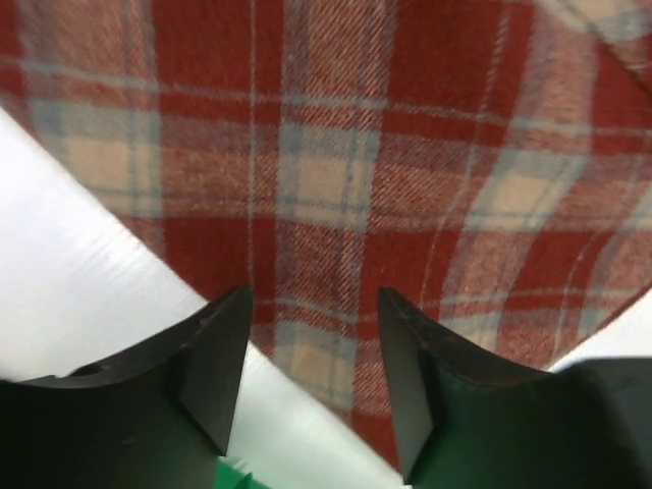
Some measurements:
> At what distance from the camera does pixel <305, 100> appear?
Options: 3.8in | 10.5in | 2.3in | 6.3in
6.3in
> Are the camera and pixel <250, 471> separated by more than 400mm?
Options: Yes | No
No
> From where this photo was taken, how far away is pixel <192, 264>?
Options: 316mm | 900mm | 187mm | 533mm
187mm
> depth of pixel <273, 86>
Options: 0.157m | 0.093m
0.157m
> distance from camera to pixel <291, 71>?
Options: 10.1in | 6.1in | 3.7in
6.1in
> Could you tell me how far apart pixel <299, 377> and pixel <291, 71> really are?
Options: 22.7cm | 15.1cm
15.1cm
